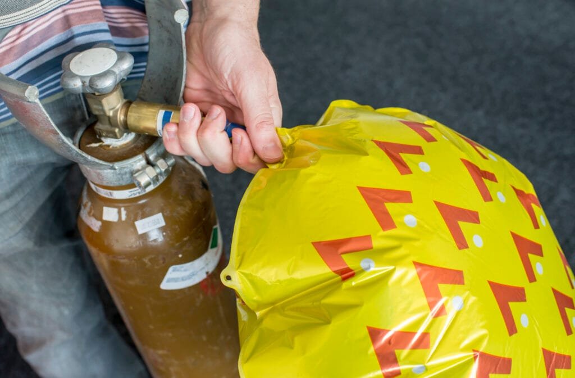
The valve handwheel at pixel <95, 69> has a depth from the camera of 69 cm.
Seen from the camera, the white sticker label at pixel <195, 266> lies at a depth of 83 cm.
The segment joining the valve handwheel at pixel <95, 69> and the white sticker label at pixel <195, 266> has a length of 23 cm.
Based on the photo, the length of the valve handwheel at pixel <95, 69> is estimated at 6 cm.
